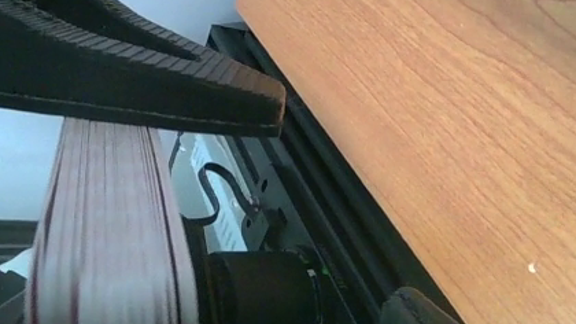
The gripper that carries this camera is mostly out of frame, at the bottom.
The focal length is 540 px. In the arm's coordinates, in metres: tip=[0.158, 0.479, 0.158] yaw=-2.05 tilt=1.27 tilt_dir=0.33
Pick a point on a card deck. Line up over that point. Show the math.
Card deck: at (115, 304)
Going straight down, the gripper lands: right of the image
Error right in the image ≈ 0.032 m (measured parallel to the ground, though from here the point appears left of the landing spot)
Error up in the image ≈ 0.004 m
Image right, in the arm's axes = (cos(yaw), sin(yaw)) = (cos(-2.05), sin(-2.05)) = (-0.461, -0.887)
Image up, in the arm's axes = (-sin(yaw), cos(yaw)) = (0.887, -0.461)
Move = error right × image right + error up × image up = 0.032 × (-0.461, -0.887) + 0.004 × (0.887, -0.461) = (-0.011, -0.030) m
Goal = tip + move = (0.158, 0.479) + (-0.011, -0.030) = (0.147, 0.449) m
Distance to move = √((-0.011)² + (-0.030)²) = 0.032 m
Already lined up (within 0.02 m)? 0.032 ≥ 0.02, so no
